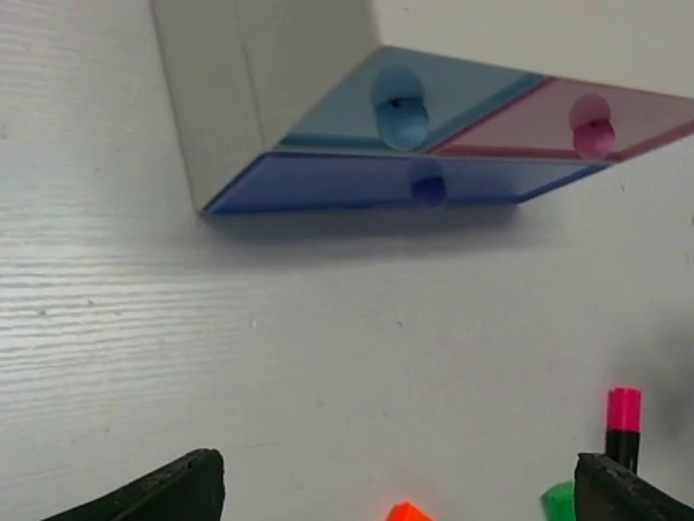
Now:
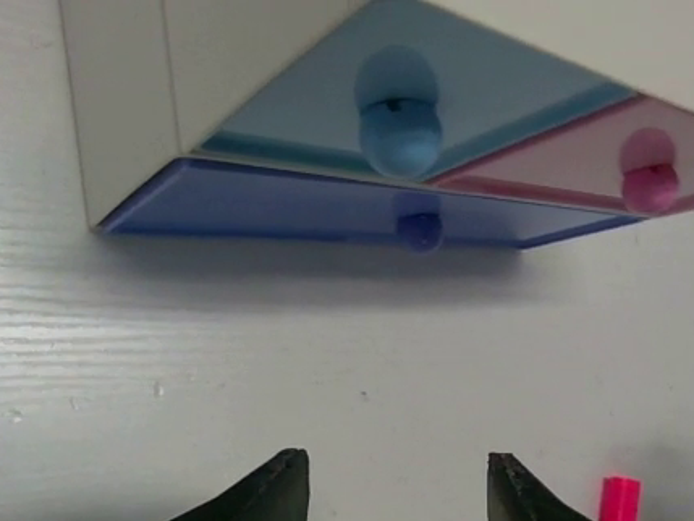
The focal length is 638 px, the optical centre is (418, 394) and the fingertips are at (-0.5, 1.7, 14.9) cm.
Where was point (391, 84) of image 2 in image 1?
[392, 90]
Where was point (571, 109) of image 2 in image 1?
[516, 88]
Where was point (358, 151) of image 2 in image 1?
[377, 136]
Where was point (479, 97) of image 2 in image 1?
[452, 91]
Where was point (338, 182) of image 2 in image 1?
[369, 159]
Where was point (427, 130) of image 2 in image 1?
[419, 116]
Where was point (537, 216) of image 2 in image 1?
[526, 174]
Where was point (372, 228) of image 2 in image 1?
[396, 195]
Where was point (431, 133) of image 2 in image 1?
[421, 118]
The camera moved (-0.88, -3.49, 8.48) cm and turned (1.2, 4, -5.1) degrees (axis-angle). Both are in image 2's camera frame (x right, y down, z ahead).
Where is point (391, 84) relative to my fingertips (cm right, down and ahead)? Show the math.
In image 1: (392, 90)
Lens distortion: small, but there's too little parallax to triangulate reliably
Depth by eye ≈ 12.6 cm
Right of the camera = (x - centre x) × depth / focal length = (391 - 418) × 12.6 / 638 = -0.5 cm
Down from the camera = (y - centre y) × depth / focal length = (84 - 394) × 12.6 / 638 = -6.1 cm
From the fingertips = (right, down, depth) - fingertips = (-0.5, -6.1, 12.6) - (-0.5, 1.7, 14.9) = (0.0, -7.8, -2.3) cm
Is that point where the fingertips would close? no
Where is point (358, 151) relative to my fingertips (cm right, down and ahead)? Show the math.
In image 1: (377, 136)
Lens distortion: small
With the camera's turn undone = (377, 136) rotated by (-1.2, -4, 5.1) degrees = (355, 145)
Disparity in y = 145 - 151 = -6 px, too small to triangulate
Depth by eye ≈ 16.3 cm
Right of the camera = (x - centre x) × depth / focal length = (358 - 418) × 16.3 / 638 = -1.5 cm
Down from the camera = (y - centre y) × depth / focal length = (151 - 394) × 16.3 / 638 = -6.2 cm
From the fingertips = (right, down, depth) - fingertips = (-1.5, -6.2, 16.3) - (-0.5, 1.7, 14.9) = (-1.0, -7.9, 1.4) cm
Is that point where the fingertips would close? no
